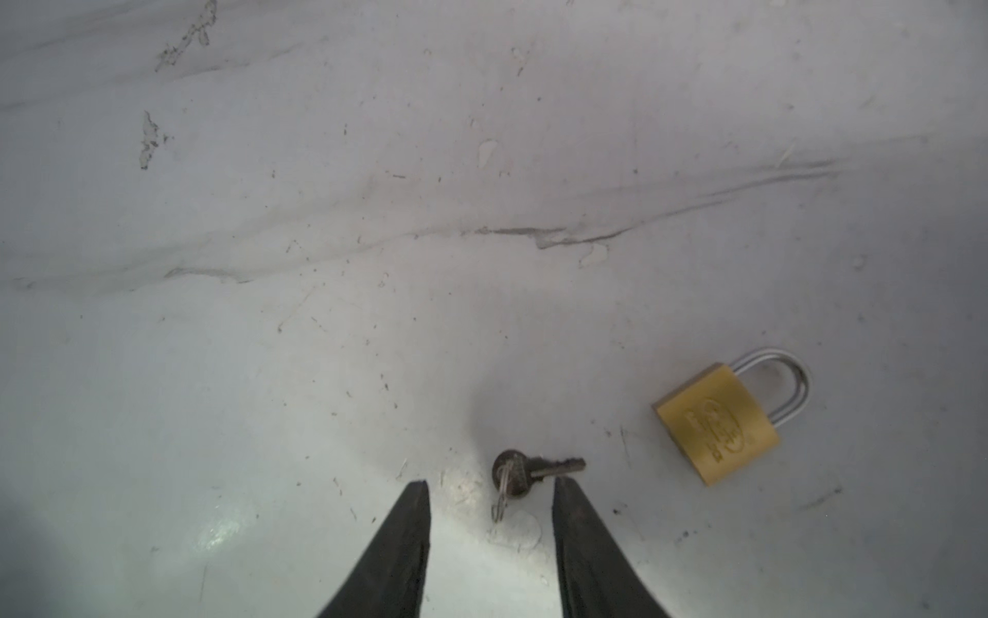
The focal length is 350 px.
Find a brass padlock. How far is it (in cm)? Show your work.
Location: (722, 430)
Edge pixels: (679, 446), (804, 366)
Span in the image = √((804 − 679)² + (446 − 366)²) = 148 px
Real span ≈ 4.5 cm
Distance = focal length × real span / span in the image = 350 × 4.5 / 148 = 10.6 cm
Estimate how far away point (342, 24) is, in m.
0.154
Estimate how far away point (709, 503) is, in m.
0.109
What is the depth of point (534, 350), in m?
0.124
